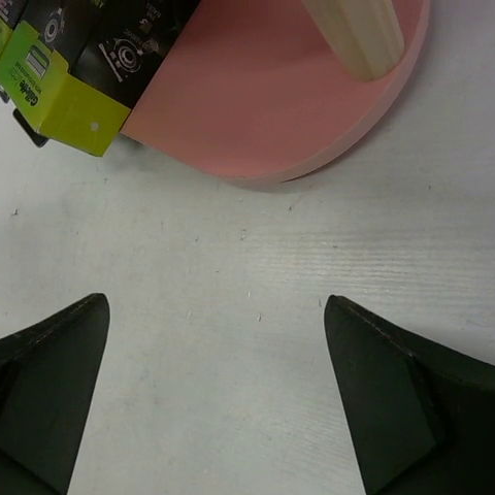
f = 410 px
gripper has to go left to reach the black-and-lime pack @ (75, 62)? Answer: Yes
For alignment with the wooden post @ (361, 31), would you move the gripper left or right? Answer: Right, no doubt.
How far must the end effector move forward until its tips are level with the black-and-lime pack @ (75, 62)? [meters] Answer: I'd say 0.167 m.
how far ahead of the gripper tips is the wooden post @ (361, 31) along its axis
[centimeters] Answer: 9.3 cm or so.
